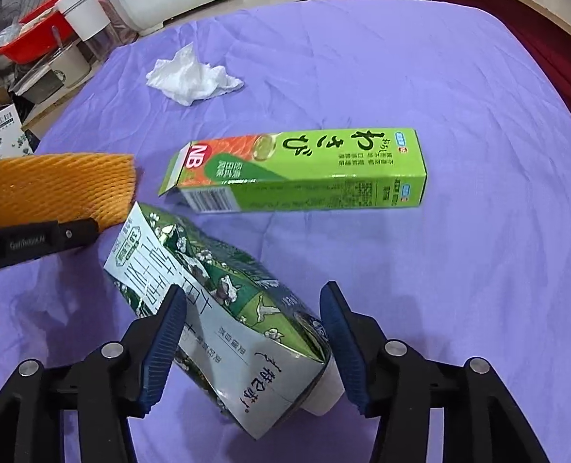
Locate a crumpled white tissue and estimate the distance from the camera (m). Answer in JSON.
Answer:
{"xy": [192, 78], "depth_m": 0.253}

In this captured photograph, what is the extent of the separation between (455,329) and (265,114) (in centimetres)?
20.7

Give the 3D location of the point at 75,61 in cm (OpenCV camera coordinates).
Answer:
(-46.7, -38.5, 47.6)

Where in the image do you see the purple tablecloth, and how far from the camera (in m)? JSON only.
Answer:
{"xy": [445, 94], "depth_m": 0.211}

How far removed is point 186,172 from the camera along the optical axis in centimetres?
18.0

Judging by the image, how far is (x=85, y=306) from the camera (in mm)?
178

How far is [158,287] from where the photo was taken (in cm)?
12.7

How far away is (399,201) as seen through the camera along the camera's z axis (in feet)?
0.542

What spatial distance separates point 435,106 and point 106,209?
0.893 feet

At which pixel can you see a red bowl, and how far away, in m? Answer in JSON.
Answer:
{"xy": [33, 31], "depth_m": 0.367}

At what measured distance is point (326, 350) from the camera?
4.21 inches

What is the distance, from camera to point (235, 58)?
0.296m

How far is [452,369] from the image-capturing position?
0.245ft

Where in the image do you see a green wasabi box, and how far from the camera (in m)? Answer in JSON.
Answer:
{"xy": [299, 172], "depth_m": 0.162}

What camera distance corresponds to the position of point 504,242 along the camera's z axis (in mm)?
147

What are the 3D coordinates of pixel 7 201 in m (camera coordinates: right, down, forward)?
(-0.177, -0.017, 0.131)

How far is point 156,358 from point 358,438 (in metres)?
0.104

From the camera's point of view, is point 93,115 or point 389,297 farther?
point 93,115

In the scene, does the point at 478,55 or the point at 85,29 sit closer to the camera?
the point at 478,55

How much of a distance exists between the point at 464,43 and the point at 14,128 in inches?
37.52

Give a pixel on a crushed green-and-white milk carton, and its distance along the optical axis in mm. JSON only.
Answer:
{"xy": [222, 318], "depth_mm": 112}

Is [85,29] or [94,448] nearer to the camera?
[94,448]

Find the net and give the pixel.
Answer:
(57, 189)
